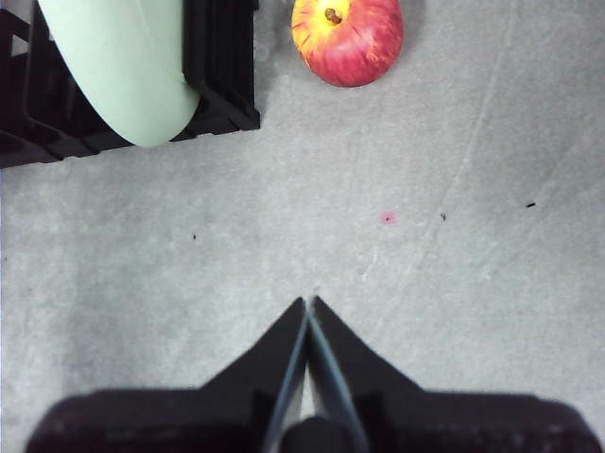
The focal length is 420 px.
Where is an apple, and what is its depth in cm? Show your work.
Position in the image: (350, 40)
Endpoints: (295, 43), (402, 43)
Apparent size = 402 − 295 = 107 px
Actual size ≈ 6.9 cm
Distance = focal length × actual size / apparent size = 420 × 6.9 / 107 = 27.1 cm
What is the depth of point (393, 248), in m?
0.296
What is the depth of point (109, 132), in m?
0.364
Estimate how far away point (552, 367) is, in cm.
25.5
